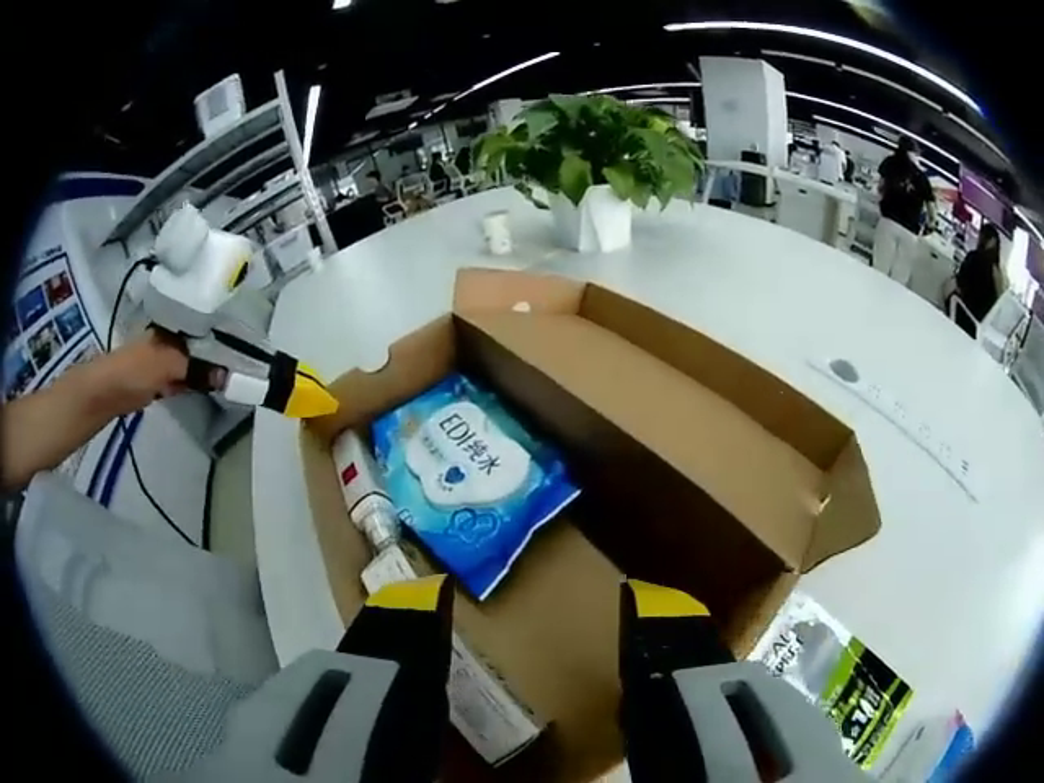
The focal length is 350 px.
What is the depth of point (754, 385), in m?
0.230
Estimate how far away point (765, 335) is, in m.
0.330
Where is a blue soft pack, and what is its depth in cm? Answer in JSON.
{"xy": [473, 482], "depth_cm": 21.9}
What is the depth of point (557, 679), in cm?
15.1
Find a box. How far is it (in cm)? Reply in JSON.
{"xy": [723, 485], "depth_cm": 13.5}
